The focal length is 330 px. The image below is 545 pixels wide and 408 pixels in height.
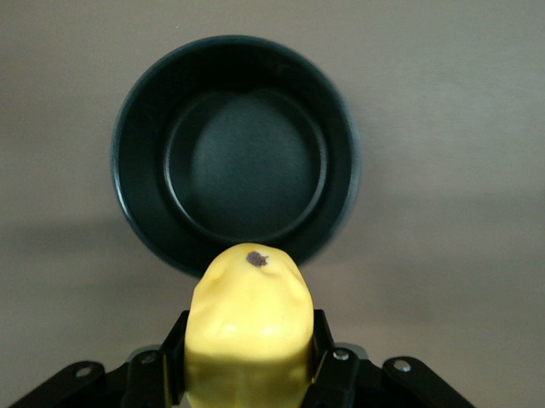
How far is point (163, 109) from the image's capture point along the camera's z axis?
10.76 inches

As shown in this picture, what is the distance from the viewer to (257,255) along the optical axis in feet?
0.47

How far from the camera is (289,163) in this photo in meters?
0.31

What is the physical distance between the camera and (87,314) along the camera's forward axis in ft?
1.09

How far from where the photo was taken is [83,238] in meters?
0.32

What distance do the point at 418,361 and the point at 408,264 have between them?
22.9cm

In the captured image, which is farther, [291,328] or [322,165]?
[322,165]

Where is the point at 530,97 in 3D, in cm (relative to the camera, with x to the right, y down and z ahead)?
(23.6, -10.0, 30.2)

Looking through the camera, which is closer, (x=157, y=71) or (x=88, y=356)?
(x=157, y=71)

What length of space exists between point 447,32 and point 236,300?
12.22 inches

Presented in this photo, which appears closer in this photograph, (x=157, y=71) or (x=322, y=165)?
(x=157, y=71)

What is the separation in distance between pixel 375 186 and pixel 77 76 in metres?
0.30

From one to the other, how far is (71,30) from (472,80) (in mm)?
373

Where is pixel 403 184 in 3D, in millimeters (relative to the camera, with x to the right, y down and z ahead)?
(122, -20, 313)

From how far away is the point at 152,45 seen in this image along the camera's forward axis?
0.30 m

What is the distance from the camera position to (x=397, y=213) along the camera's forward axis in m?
0.32

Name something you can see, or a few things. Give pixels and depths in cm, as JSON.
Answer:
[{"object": "potato", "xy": [248, 327], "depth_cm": 12.0}]

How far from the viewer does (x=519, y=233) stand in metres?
0.32
